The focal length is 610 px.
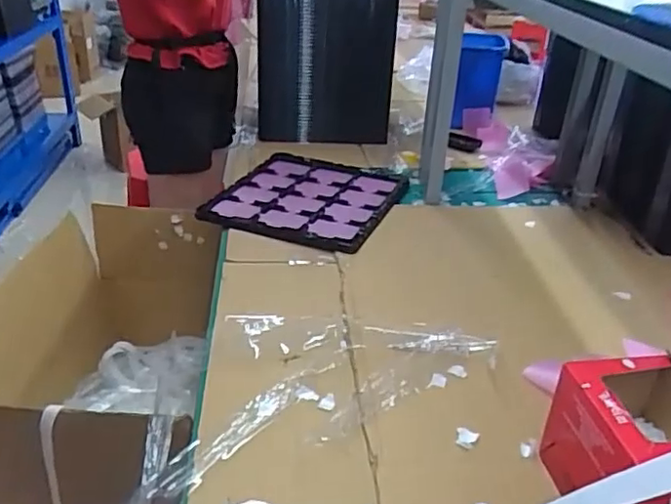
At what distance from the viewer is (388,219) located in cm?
119.9

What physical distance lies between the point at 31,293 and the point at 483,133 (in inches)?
46.06

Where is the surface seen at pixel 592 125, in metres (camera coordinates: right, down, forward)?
(0.522, -0.257, 1.249)

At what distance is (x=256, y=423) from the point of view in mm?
731

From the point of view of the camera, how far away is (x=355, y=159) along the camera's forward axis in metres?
1.47

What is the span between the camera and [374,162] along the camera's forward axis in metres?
1.44

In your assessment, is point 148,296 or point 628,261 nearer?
point 628,261

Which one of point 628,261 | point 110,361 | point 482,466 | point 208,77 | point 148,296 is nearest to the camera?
point 482,466

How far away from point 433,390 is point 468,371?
0.06m

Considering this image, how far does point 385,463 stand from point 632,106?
2.707 ft

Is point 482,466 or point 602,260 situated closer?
point 482,466

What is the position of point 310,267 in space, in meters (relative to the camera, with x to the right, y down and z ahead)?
(-0.043, 0.026, 1.053)

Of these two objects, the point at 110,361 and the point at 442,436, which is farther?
the point at 110,361

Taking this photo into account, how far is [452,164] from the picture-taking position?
148.8 cm

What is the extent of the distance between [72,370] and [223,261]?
2.247 feet

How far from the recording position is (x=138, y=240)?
55.36 inches

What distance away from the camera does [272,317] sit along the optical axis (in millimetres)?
866

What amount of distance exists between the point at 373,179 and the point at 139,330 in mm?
662

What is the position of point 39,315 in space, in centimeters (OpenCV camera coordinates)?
(-70.8, 15.0, 147.0)

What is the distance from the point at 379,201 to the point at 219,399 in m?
0.60

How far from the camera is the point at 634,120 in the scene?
114.4 centimetres

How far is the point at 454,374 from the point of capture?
820mm

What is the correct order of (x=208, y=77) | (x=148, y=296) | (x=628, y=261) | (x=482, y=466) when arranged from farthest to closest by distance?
(x=208, y=77), (x=148, y=296), (x=628, y=261), (x=482, y=466)
